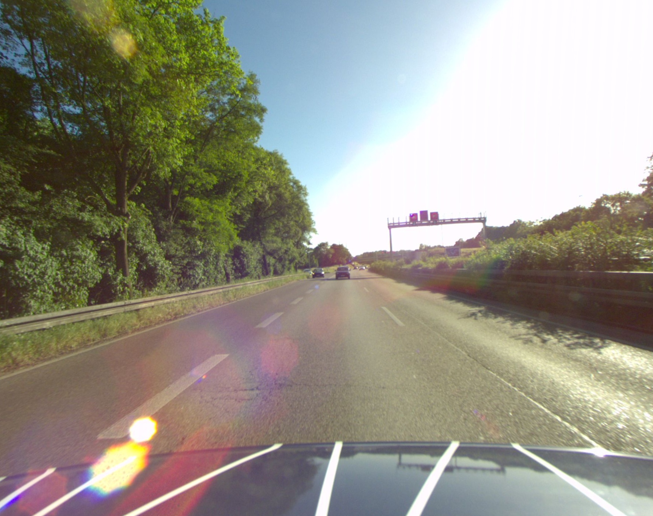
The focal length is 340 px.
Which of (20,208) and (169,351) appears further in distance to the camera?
(20,208)

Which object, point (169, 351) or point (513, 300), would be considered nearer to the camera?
point (169, 351)

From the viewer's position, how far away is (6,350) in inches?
239

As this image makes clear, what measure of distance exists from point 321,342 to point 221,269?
63.6ft

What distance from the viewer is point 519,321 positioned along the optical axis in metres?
9.20

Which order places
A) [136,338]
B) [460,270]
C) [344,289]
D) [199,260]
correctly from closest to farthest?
[136,338] → [460,270] → [199,260] → [344,289]

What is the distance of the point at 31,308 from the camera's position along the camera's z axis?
30.3ft

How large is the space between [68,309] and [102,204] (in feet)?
15.4

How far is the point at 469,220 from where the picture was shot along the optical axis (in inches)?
2222

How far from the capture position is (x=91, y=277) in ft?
37.8

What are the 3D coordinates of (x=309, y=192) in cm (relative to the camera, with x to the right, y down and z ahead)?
(-183, -732, 3948)

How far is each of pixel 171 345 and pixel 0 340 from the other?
2.85m

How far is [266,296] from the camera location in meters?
20.9

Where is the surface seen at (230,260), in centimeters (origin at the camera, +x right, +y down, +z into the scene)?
(-742, 20, 2726)

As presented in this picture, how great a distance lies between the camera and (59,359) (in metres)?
6.89

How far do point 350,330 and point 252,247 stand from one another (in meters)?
23.4

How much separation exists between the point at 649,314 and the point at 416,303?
8.04 meters

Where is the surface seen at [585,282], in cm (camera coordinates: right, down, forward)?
(694, 65, 891)

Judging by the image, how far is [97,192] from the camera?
13.0 m

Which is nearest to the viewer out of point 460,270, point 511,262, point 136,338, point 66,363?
point 66,363

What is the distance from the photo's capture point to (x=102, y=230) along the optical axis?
11550 mm

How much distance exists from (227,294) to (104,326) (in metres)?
8.79

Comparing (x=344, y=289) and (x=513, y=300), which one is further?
(x=344, y=289)
